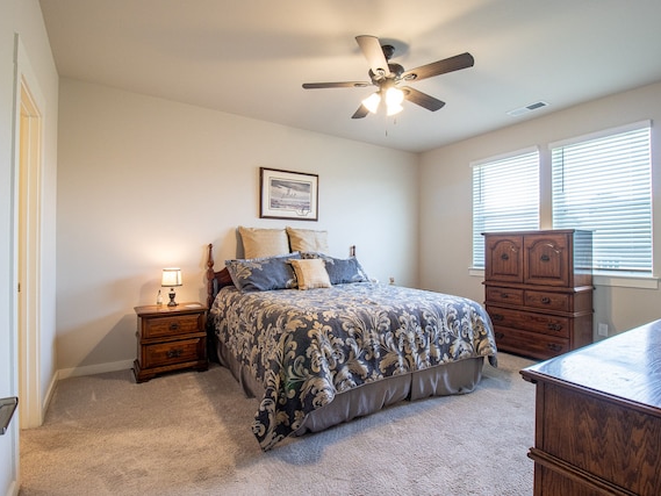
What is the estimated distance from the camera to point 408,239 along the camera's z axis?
17.5 feet

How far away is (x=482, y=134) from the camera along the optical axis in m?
4.50

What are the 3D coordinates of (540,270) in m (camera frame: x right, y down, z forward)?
(2.17, 0.23, 3.49)

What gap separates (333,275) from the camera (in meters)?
3.74

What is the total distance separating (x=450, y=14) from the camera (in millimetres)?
2213

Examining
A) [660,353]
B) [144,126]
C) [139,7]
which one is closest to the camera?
[660,353]

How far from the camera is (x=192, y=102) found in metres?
3.55

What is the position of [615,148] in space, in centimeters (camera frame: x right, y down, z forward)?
(283, -99, 337)

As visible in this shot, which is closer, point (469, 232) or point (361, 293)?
point (361, 293)

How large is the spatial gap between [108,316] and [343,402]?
2434mm

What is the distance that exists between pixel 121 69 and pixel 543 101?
159 inches

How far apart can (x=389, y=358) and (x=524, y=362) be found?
1939 millimetres

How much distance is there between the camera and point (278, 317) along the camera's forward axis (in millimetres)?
2244

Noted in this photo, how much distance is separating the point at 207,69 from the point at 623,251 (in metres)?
4.26

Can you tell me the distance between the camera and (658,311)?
122 inches

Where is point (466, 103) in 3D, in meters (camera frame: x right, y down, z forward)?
(1.42, -1.51, 3.53)

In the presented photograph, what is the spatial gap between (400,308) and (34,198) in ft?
8.51

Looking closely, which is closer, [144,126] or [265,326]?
[265,326]

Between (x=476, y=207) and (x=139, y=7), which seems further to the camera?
(x=476, y=207)

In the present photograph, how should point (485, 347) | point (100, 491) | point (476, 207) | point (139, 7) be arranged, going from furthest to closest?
point (476, 207) → point (485, 347) → point (139, 7) → point (100, 491)

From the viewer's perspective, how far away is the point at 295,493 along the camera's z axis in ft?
5.25

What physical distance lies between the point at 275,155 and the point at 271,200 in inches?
22.4

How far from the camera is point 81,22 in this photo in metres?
2.30
